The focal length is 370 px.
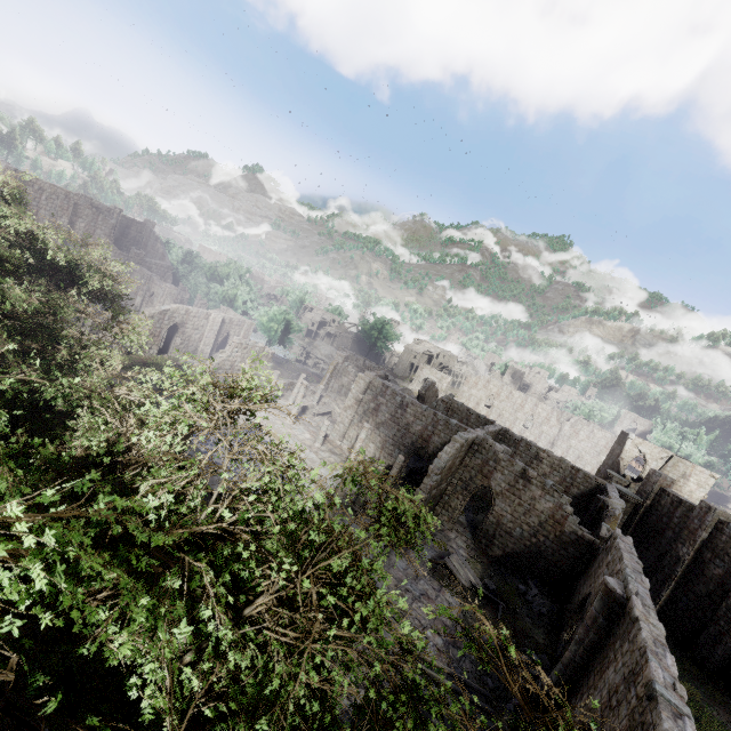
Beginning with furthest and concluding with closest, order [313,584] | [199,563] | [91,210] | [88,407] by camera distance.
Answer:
[91,210] → [88,407] → [313,584] → [199,563]

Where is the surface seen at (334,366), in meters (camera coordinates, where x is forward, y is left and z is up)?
(43.69, 3.75, -0.07)

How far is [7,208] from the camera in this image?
40.6 feet

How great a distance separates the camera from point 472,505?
32.0m

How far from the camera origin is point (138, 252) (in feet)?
169

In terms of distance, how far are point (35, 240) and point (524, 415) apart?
71.8 m

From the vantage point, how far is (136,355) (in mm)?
36594

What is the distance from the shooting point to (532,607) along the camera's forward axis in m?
20.5

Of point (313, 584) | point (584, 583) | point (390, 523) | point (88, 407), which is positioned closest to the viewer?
point (313, 584)

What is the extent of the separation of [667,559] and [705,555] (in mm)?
2358

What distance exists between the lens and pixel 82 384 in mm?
8375

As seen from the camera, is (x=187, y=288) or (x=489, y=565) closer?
(x=489, y=565)

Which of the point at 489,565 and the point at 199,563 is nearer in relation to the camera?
the point at 199,563

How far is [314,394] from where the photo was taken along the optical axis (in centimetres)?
4231

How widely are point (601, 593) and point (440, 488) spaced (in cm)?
1166

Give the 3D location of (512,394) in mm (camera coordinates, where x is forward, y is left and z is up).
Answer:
(71188, -28586, -5673)

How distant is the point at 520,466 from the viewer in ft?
80.1

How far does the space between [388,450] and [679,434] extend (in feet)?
271

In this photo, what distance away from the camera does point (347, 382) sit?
4378 cm

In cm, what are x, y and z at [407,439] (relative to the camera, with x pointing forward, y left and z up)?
(2892, -330, -583)

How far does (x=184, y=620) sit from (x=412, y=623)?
17149 mm

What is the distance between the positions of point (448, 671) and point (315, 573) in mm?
14589
